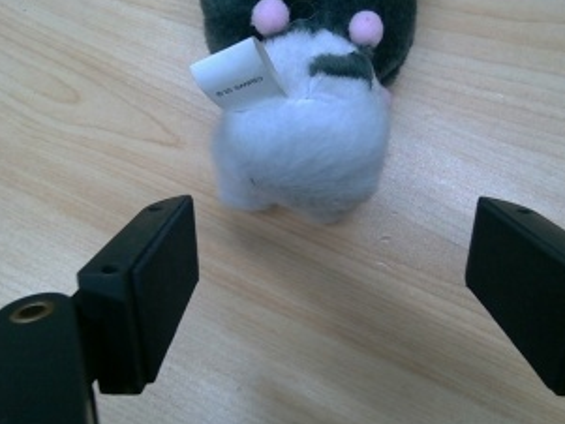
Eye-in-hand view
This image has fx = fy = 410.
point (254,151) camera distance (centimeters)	10.4
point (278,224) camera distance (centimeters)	14.8
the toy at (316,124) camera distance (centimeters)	10.1
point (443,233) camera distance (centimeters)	14.2
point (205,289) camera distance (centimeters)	14.5
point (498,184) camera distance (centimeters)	14.4
